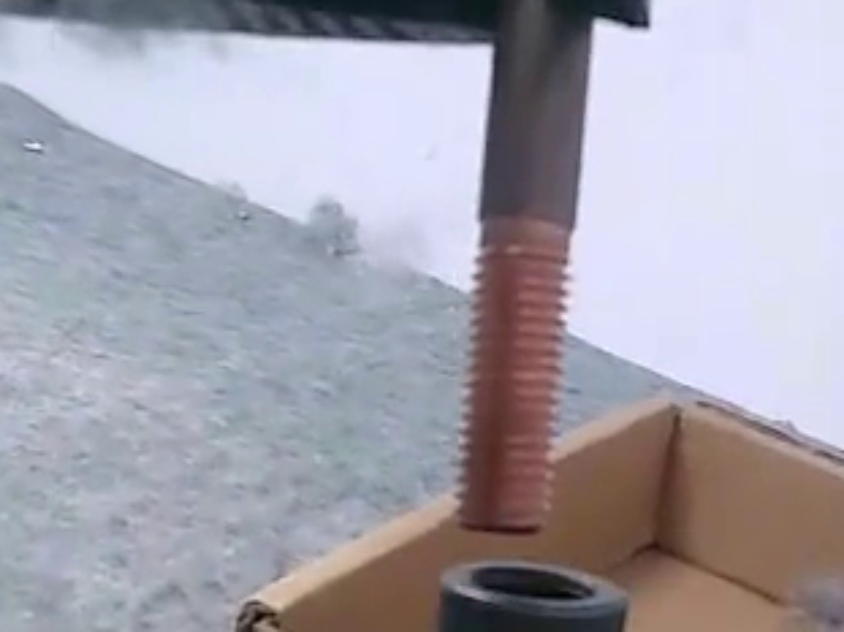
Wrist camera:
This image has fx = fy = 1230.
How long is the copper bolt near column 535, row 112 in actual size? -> Approximately 50 millimetres
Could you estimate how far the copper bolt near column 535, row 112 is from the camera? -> Approximately 116 millimetres
